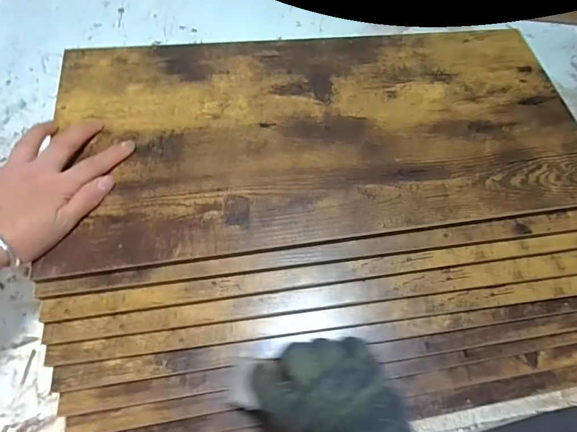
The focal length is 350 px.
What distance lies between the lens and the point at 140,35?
0.600 meters

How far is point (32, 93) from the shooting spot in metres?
0.540

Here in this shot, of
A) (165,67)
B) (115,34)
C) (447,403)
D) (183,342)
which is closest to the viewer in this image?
(183,342)

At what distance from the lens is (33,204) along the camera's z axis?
300mm

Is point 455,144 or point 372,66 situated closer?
point 455,144

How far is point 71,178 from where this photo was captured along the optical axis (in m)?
0.326

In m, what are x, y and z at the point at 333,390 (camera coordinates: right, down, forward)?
(0.032, 0.124, 0.249)

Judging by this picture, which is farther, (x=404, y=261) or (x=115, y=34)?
(x=115, y=34)

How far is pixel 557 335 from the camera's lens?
0.385m

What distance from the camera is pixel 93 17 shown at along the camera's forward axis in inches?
23.92

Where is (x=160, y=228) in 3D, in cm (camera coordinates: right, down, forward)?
(-11.6, 1.2, 32.5)

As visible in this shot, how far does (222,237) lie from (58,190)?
14.7 cm

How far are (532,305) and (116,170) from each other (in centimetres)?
45.6

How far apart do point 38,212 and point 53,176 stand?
0.041 meters

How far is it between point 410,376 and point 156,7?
27.61 inches

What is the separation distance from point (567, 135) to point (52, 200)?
54.7 cm

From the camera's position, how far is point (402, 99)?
0.414 metres

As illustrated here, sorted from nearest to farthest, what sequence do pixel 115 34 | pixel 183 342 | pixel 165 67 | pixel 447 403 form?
1. pixel 183 342
2. pixel 447 403
3. pixel 165 67
4. pixel 115 34

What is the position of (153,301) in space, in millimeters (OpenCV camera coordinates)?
(-122, 77, 324)

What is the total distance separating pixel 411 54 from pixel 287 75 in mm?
169

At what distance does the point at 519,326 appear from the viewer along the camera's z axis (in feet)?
1.230

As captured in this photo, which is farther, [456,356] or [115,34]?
[115,34]

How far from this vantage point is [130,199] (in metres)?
0.337
